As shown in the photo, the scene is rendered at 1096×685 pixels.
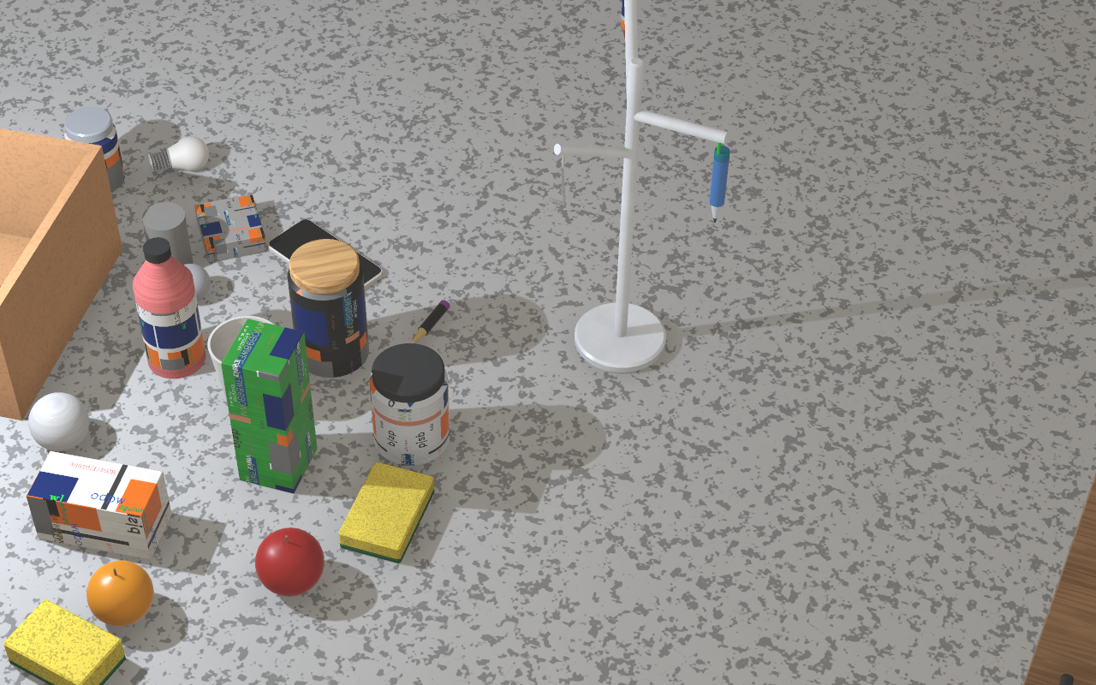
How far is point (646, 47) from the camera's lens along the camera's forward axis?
8.836 ft

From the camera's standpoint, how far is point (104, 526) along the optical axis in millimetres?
2014

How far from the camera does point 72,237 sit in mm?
2225

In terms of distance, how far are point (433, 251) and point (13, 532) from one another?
25.04 inches

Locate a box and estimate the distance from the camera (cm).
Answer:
(270, 405), 200.8 cm

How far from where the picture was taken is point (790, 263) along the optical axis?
238.3cm

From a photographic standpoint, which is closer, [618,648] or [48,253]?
[618,648]

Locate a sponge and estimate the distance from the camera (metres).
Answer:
[387,512], 2.058 metres

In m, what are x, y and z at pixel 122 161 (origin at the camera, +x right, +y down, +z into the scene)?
(-0.555, -0.236, 2.454)

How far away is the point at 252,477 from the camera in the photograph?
210.9 cm

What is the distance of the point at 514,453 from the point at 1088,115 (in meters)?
1.004

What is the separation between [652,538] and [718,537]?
0.242 ft

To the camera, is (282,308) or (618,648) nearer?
(618,648)

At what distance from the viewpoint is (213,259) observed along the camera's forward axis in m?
2.365

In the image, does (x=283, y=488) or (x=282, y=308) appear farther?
(x=282, y=308)

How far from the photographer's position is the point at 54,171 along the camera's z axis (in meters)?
2.294

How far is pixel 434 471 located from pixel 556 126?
63.3cm

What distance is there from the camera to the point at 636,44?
2057 millimetres

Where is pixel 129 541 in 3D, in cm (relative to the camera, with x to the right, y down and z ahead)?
(-44.9, 21.4, 202.4)
